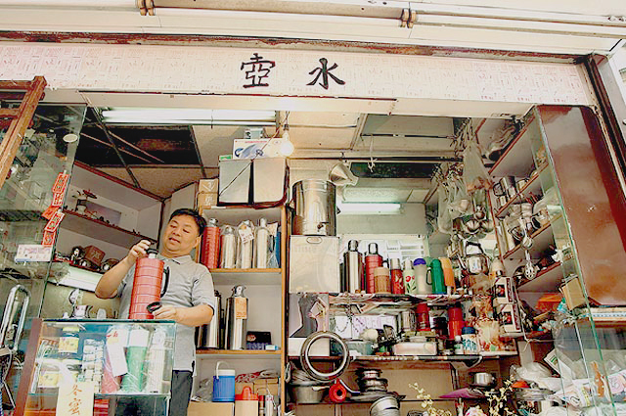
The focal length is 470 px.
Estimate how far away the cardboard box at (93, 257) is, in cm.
494.5
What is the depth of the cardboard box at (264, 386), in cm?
347.9
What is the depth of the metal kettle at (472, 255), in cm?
425.0
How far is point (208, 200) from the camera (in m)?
3.873
